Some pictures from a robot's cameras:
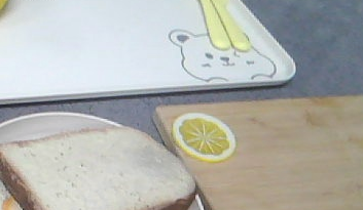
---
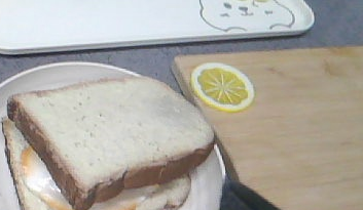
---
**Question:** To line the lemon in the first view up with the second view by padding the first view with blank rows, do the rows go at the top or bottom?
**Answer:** bottom

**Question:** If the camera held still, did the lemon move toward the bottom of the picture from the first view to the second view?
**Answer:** no

